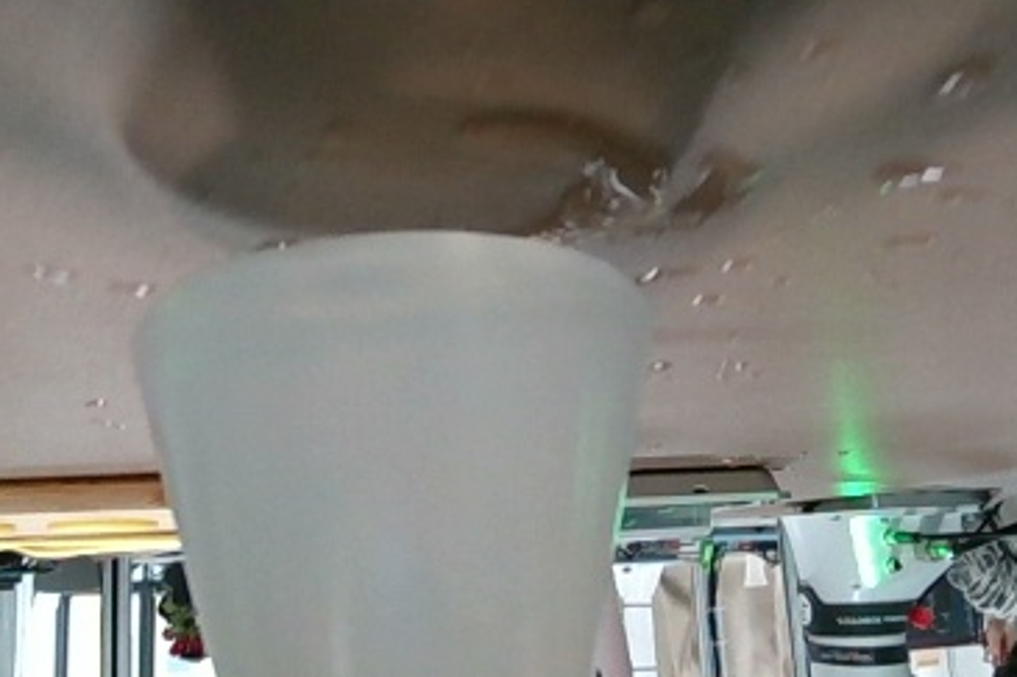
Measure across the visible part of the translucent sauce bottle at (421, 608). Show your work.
True size ≈ 5.2 cm
Endpoints: (196, 608), (600, 608)
Size in the image = 600 - 196 = 404 px
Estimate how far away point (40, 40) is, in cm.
10.4
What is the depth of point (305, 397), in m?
0.126
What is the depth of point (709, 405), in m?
0.392
